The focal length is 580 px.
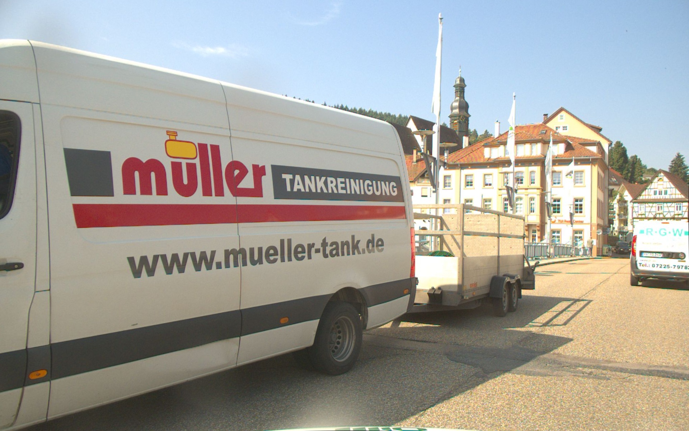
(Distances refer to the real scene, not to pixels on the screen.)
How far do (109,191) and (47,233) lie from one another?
0.49m

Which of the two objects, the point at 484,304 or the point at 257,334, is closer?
the point at 257,334

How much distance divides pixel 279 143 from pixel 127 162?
153cm

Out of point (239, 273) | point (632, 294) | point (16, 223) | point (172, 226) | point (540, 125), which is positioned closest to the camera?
point (16, 223)

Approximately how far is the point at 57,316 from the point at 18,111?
116 centimetres

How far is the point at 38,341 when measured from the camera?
3322mm

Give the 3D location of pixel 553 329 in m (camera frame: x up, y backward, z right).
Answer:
(-1.66, -8.59, 3.01)

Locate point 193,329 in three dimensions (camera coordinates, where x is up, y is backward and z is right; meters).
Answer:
(-0.82, -4.24, -1.15)

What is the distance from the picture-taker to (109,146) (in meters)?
3.84

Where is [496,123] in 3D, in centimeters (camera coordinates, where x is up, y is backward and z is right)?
(1114, -7664, 1932)

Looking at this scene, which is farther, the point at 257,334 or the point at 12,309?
the point at 257,334

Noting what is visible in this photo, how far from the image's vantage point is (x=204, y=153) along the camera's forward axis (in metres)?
4.39

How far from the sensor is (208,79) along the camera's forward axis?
4.70 meters

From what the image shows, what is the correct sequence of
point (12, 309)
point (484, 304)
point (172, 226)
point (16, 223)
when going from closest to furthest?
point (12, 309) < point (16, 223) < point (172, 226) < point (484, 304)

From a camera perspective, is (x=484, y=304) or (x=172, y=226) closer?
(x=172, y=226)

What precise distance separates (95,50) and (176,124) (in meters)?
0.75

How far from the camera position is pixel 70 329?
3.49 metres

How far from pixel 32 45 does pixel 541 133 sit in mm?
74989

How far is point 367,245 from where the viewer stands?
594 cm

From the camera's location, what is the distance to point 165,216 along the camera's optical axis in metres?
4.07

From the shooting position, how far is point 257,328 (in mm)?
4756

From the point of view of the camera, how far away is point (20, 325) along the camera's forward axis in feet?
10.6

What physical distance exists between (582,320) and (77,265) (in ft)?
26.7
